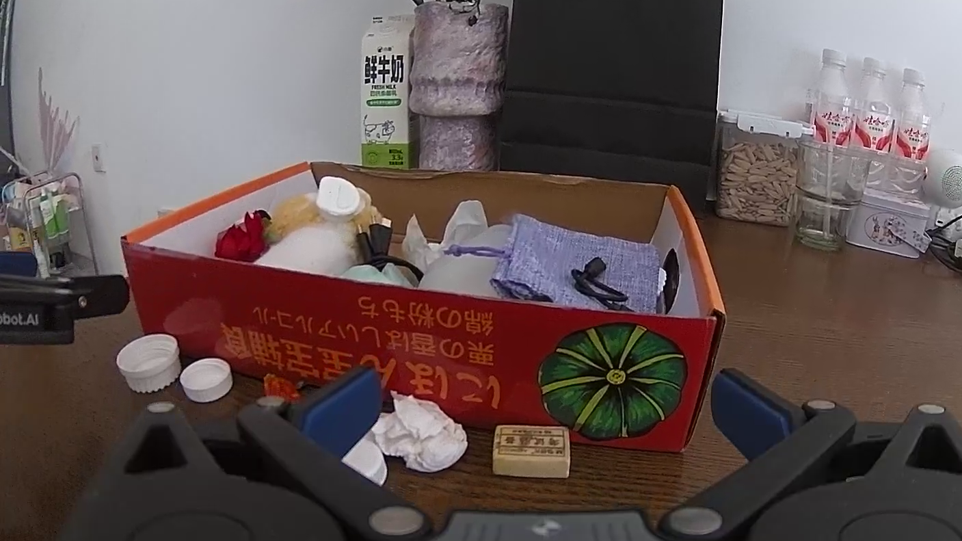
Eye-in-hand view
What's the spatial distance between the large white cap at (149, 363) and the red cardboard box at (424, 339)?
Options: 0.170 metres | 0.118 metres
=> 0.170 metres
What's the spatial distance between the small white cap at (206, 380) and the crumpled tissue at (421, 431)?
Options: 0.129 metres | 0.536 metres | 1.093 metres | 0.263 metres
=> 0.129 metres
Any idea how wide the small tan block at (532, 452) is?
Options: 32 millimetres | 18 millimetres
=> 32 millimetres
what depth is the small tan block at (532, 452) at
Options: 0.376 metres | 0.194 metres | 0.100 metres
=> 0.194 metres
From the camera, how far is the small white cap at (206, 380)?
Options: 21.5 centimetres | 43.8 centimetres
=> 21.5 centimetres
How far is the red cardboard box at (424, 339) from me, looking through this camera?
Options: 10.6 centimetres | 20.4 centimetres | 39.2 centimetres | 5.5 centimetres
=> 20.4 centimetres
